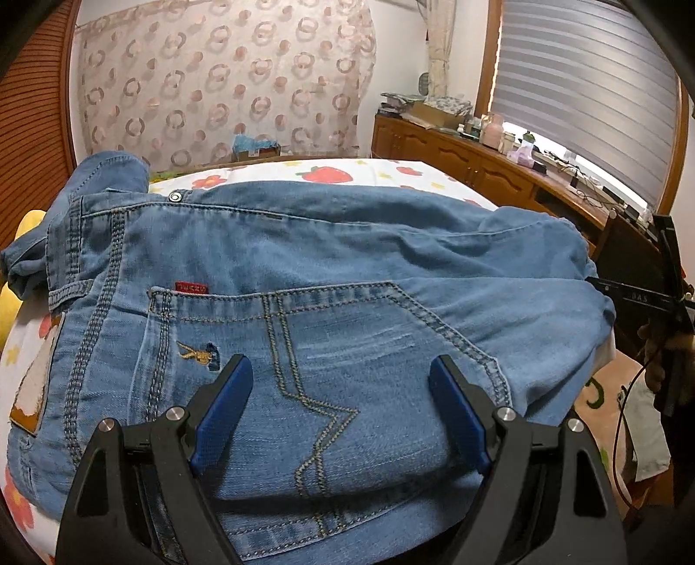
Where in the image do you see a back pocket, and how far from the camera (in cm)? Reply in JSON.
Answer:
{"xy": [348, 348], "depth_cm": 12.7}

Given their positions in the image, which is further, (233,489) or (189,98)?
(189,98)

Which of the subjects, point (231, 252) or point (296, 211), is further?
point (296, 211)

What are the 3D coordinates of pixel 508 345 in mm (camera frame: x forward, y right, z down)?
(125, 91, 28)

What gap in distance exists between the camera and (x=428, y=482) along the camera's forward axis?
0.092 metres

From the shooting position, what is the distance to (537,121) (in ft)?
3.619

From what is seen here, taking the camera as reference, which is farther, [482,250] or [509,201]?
[509,201]

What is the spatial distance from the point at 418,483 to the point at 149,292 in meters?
0.162

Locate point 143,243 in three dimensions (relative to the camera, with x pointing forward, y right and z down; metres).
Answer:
(0.127, -0.117, -0.030)

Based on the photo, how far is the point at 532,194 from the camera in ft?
3.246

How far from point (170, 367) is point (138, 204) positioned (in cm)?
10.9

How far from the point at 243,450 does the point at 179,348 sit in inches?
2.22

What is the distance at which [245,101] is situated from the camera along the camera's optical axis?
1477 mm

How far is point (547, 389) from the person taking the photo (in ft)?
0.334

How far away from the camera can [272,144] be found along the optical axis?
168.6 centimetres

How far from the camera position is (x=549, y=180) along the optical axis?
3.310 ft

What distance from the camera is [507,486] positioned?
0.042 meters

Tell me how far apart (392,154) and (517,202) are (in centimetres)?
112.9
